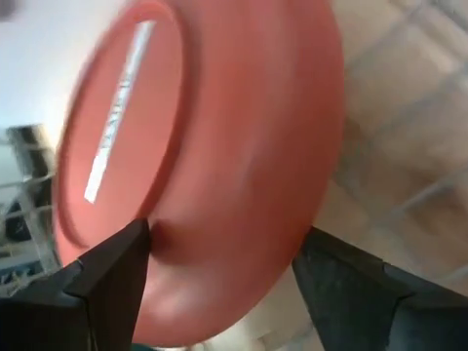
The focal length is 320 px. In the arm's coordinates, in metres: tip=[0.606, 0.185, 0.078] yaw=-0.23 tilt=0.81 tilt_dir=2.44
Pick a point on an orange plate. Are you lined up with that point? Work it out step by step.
Orange plate: at (208, 155)
Going straight down, the gripper lands at: (220, 233)
Error right in the picture ≈ 0.005 m (as if seen from straight overhead; perspective puts the point's pixel left of the landing spot)
Error up in the picture ≈ 0.026 m
Picture right, in the arm's axes = (cos(yaw), sin(yaw)) = (cos(-0.23), sin(-0.23)) = (0.974, -0.228)
Picture up, in the arm's axes = (-sin(yaw), cos(yaw)) = (0.228, 0.974)
Move = error right × picture right + error up × picture up = 0.005 × (0.974, -0.228) + 0.026 × (0.228, 0.974) = (0.011, 0.024) m
Target = tip + move = (0.606, 0.185) + (0.011, 0.024) = (0.617, 0.209) m
Length of the move = √(0.011² + 0.024²) = 0.026 m
Lined up (within 0.02 m)? 0.026 ≥ 0.02, so no
